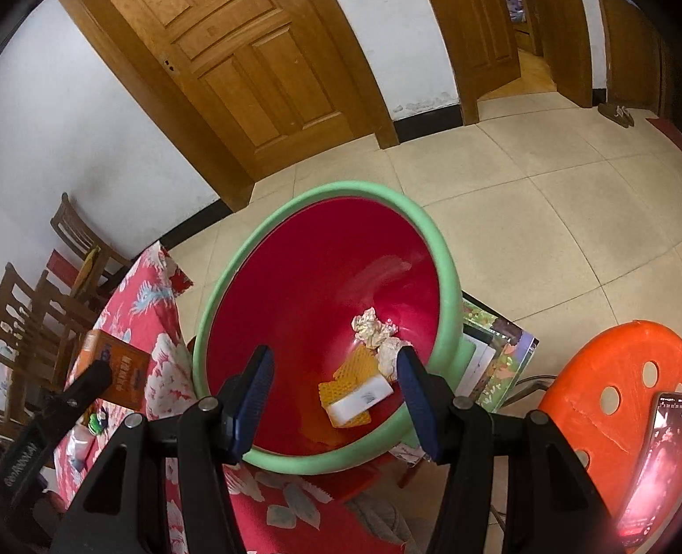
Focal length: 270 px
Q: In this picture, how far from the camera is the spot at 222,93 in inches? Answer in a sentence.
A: In camera coordinates, the spot at 222,93 has a depth of 41.7in.
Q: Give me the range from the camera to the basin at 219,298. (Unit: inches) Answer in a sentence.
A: The range from the camera to the basin at 219,298 is 10.7in.
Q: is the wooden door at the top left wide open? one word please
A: no
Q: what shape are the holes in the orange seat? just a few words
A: round or oval
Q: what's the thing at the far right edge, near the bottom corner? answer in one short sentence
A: it's a phone with its screen lit up.
